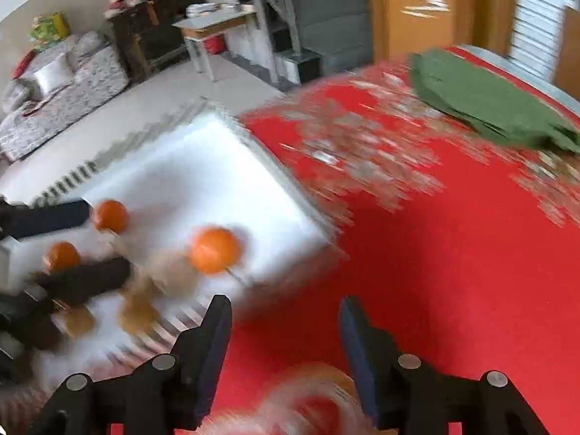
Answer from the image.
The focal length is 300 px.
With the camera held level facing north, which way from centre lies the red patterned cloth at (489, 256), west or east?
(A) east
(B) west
A
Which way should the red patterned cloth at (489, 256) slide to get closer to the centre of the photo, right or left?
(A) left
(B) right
A
